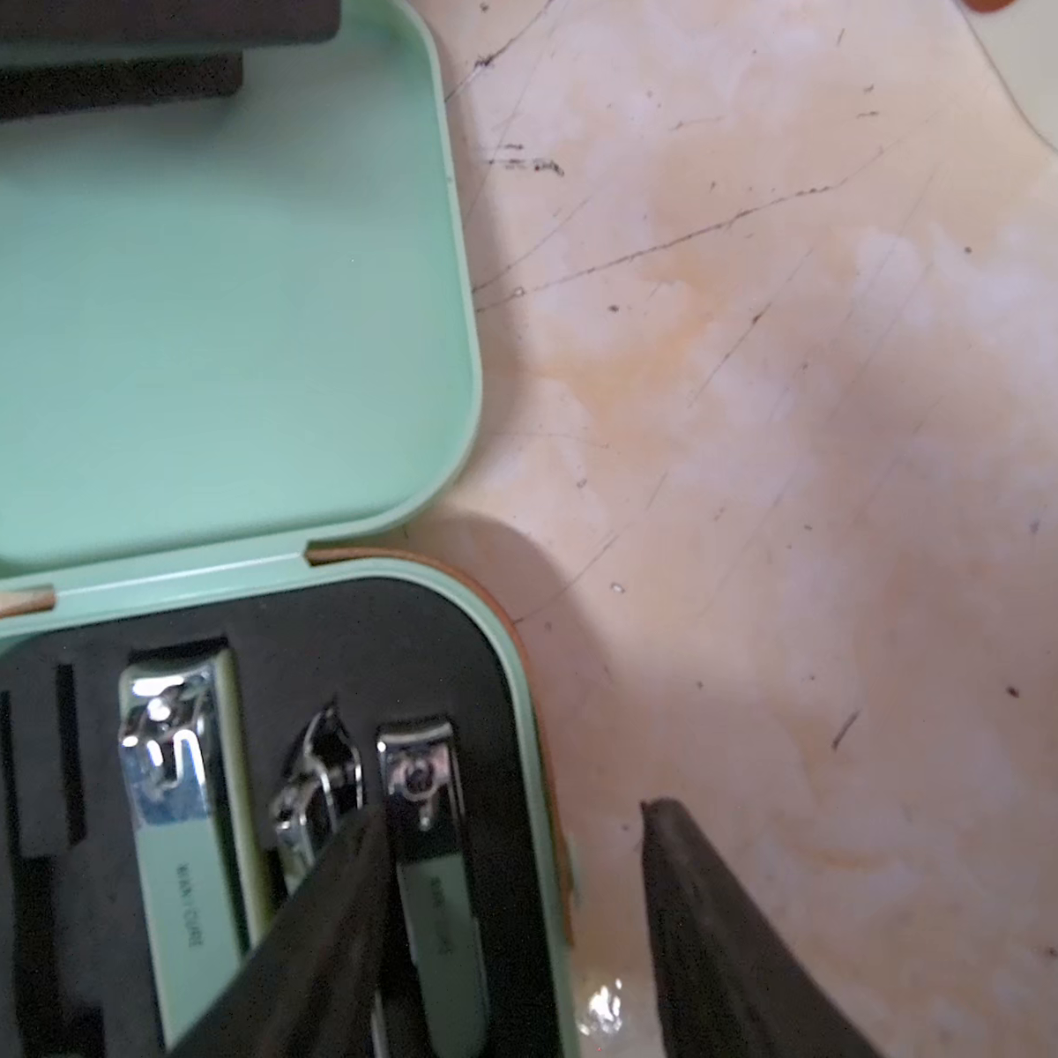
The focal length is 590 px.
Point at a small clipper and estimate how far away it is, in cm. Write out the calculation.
Position in the image: (417, 747)
Edge pixels: (401, 895), (468, 886)
Apparent size = √((468 - 401)² + (895 - 886)²) = 68 px
Real size ≈ 1.1 cm
Distance from the camera = focal length × real size / apparent size = 590 × 1.1 / 68 = 9.5 cm
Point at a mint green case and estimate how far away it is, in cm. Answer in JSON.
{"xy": [182, 346], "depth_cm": 11.2}
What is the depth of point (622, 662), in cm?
11.7
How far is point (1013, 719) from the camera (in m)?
0.115
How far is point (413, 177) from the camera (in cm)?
12.0
